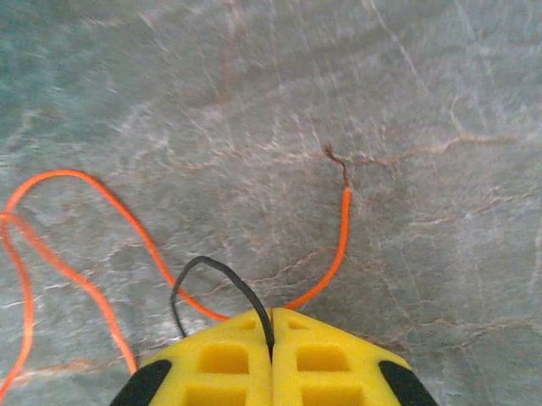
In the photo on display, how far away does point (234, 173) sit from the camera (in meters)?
0.105

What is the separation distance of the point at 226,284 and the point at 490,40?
10.2 centimetres

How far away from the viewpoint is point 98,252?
119 millimetres

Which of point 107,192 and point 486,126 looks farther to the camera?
point 107,192

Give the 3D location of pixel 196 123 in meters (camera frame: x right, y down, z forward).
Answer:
(-0.025, -0.025, 0.106)

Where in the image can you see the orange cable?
(340, 245)

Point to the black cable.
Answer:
(224, 269)

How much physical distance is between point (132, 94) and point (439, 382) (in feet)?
0.431

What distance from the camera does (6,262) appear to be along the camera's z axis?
13.0cm

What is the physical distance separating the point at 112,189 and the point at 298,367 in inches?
3.44

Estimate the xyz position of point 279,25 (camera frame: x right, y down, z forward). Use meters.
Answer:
(0.001, -0.052, 0.097)

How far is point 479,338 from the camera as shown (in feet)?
0.301

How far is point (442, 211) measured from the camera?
0.299 ft

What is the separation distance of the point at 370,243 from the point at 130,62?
0.097 m

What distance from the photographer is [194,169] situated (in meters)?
0.108

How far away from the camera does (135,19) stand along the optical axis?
0.355 feet

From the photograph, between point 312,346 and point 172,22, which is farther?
point 172,22

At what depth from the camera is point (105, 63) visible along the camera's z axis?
11.2 centimetres

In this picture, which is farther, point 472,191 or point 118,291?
point 118,291
